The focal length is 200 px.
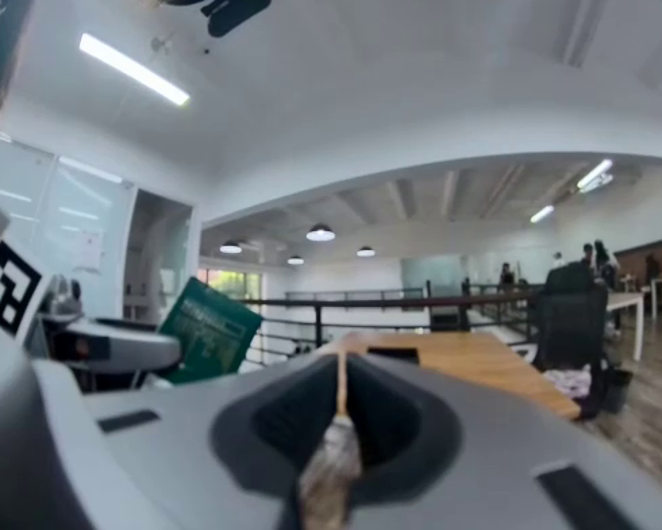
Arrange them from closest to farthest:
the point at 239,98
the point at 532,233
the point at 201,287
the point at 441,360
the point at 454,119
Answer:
the point at 201,287 → the point at 441,360 → the point at 454,119 → the point at 239,98 → the point at 532,233

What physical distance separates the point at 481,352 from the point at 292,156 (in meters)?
2.597

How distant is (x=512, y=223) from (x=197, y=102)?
866.7cm

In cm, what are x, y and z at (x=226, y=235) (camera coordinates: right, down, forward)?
(-346.9, -92.8, 630.6)

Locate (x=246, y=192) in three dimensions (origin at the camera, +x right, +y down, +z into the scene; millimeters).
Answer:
(-1154, -967, 2560)

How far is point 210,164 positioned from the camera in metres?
3.110

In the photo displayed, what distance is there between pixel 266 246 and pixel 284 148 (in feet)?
13.857

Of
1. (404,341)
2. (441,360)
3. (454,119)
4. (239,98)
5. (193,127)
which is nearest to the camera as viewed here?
(441,360)

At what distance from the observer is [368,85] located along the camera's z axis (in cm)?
192.7

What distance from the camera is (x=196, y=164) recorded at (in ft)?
9.450

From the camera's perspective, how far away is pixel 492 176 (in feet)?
12.183

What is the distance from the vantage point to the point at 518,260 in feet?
16.502

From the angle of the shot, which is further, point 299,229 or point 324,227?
point 299,229

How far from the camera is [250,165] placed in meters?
2.639

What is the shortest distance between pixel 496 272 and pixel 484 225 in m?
1.628

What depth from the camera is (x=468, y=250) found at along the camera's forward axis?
5.877 metres

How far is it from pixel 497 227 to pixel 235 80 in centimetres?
778.4

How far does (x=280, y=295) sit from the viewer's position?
8052mm

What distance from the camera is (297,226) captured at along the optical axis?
7237 millimetres

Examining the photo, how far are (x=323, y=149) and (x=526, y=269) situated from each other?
23.026 feet

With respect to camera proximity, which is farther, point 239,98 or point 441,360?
point 239,98

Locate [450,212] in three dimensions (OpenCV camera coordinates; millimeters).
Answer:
(3917, -1684, 5894)

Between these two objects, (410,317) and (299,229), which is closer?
(410,317)
